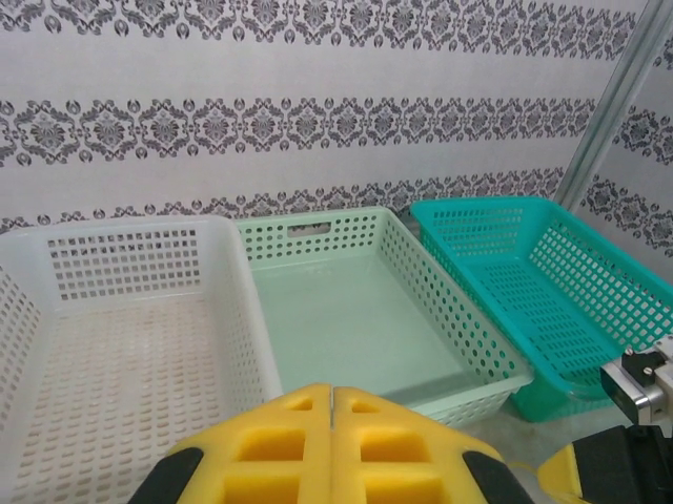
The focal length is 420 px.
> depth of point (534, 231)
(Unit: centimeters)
It's roughly 68.2 centimeters from the lens.
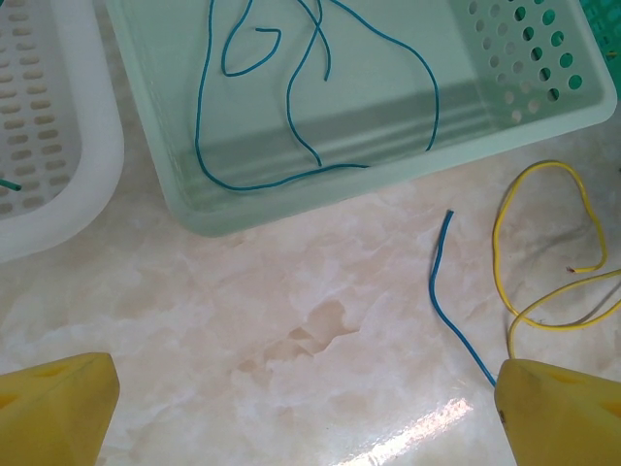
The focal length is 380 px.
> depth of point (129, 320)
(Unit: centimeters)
It's roughly 22.2 centimeters from the lens.
